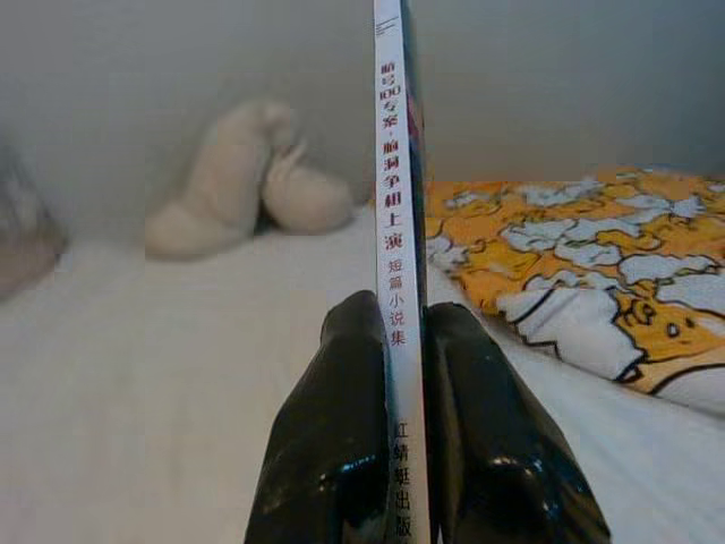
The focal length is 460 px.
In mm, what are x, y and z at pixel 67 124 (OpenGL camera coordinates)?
(-637, 319, -963)

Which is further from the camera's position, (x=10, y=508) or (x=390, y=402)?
(x=10, y=508)

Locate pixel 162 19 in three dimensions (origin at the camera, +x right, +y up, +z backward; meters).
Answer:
(-0.404, 0.500, -0.893)

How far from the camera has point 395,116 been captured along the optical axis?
0.11 meters

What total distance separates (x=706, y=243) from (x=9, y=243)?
127.6 cm

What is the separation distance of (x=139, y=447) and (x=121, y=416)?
0.209ft

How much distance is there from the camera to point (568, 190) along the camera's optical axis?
108.7 centimetres

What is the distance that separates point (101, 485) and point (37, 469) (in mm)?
79

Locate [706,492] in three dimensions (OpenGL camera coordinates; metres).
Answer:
(0.246, -0.159, -0.335)

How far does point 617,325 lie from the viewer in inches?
18.84

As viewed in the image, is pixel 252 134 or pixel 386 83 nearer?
pixel 386 83

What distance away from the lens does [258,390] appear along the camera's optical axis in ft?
1.66

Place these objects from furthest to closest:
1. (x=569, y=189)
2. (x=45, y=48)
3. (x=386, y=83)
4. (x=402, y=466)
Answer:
(x=569, y=189) → (x=45, y=48) → (x=386, y=83) → (x=402, y=466)

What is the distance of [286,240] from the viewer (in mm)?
963

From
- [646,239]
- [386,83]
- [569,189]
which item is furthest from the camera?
[569,189]

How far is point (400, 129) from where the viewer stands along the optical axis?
104 mm

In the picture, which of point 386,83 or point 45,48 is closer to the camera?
point 386,83

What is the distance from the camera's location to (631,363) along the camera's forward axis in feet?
1.47

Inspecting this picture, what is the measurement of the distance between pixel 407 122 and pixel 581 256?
70.1 cm

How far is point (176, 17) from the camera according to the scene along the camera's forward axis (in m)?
0.89

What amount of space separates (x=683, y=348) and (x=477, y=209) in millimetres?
606

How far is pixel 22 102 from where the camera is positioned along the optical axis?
3.064 feet

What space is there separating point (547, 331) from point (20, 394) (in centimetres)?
61.6
